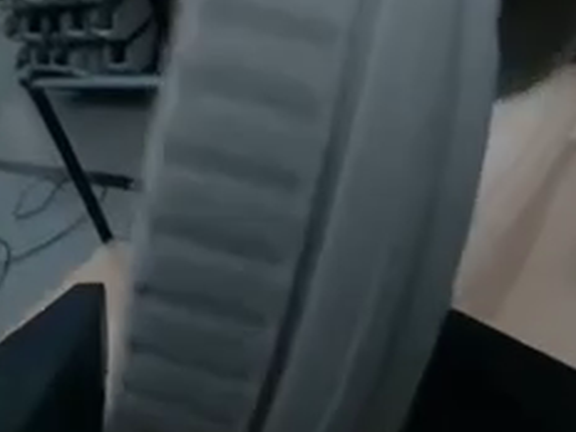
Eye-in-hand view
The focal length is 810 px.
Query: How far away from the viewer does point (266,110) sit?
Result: The depth is 7.5 centimeters.
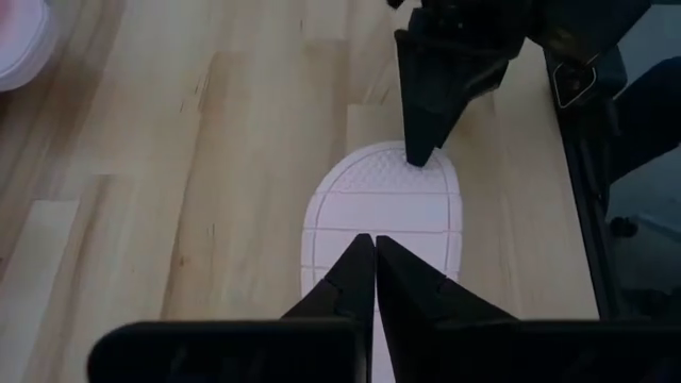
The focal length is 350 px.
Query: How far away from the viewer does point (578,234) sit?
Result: The depth is 28.5 centimeters.
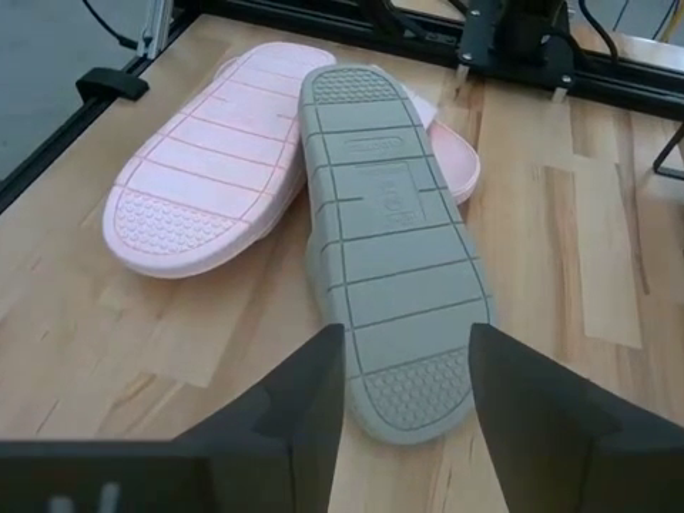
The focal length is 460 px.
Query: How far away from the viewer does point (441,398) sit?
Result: The depth is 25.5 centimeters.
